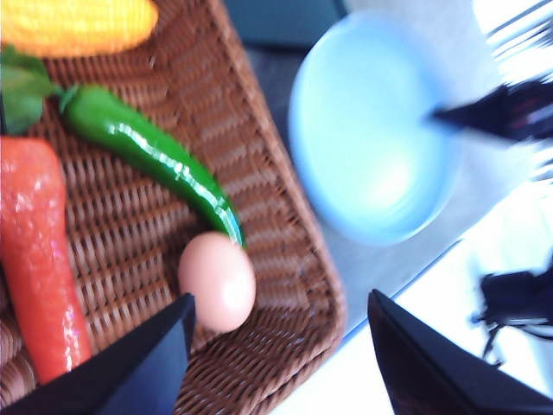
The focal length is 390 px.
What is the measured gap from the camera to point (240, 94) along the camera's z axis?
263 millimetres

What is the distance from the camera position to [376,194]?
1.264ft

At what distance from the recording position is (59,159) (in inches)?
8.76

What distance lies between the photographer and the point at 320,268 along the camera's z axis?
268 millimetres

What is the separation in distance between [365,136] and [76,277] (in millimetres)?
280

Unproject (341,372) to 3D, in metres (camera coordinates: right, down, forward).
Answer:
(0.045, 0.138, 0.330)

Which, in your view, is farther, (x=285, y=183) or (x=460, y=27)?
(x=460, y=27)

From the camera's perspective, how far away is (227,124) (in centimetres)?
27.0

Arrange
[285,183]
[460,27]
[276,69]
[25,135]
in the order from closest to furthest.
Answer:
[25,135]
[285,183]
[276,69]
[460,27]

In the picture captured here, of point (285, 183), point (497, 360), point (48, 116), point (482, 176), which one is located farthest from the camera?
point (482, 176)

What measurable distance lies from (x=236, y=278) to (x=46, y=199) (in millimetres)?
104

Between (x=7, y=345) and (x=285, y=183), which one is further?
(x=285, y=183)

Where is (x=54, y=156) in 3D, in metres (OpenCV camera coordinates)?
(-0.113, -0.025, 0.192)

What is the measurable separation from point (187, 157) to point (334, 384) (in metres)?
0.22

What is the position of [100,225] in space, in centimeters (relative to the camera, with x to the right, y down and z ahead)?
(-10.9, 1.1, 23.0)

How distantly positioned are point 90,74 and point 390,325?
240 millimetres

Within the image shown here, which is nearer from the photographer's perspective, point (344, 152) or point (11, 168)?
point (11, 168)

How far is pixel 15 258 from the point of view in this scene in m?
0.18

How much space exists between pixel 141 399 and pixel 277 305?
19.7 cm

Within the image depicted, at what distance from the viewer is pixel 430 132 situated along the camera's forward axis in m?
0.40

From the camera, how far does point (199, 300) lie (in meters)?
0.22

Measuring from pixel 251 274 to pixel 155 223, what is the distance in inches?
2.75

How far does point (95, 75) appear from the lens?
25.2 centimetres
